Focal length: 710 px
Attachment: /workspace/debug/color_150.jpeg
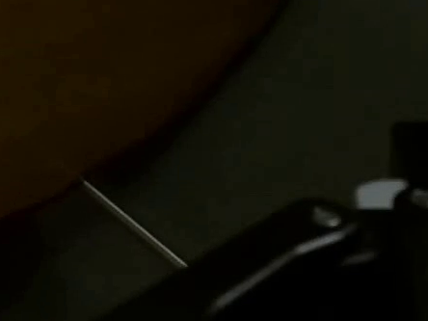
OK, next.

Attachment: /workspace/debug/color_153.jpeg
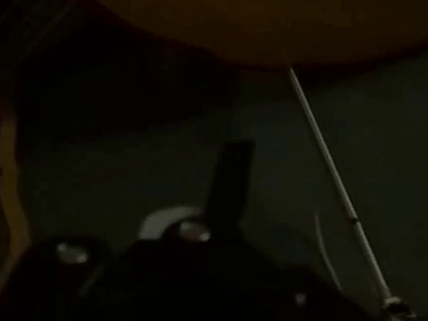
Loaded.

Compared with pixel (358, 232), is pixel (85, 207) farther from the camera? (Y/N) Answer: Y
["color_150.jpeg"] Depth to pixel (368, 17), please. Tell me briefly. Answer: About 981 millimeters.
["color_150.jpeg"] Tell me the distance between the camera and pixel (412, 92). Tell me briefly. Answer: Close to 912 millimeters.
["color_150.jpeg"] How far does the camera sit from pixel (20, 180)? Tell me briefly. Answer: 845 millimeters from the camera.
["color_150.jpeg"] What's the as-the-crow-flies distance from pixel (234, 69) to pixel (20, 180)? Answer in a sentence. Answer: My estimate is 346 millimeters.
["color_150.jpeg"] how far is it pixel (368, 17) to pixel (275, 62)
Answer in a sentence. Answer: The distance is about 147 millimeters.
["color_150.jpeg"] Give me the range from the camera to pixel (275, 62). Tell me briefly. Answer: 1007 millimeters from the camera.
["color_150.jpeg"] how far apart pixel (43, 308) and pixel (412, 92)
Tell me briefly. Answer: Around 579 millimeters, point to point.
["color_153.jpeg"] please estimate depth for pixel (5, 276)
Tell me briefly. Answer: Looks like 1247 millimeters.
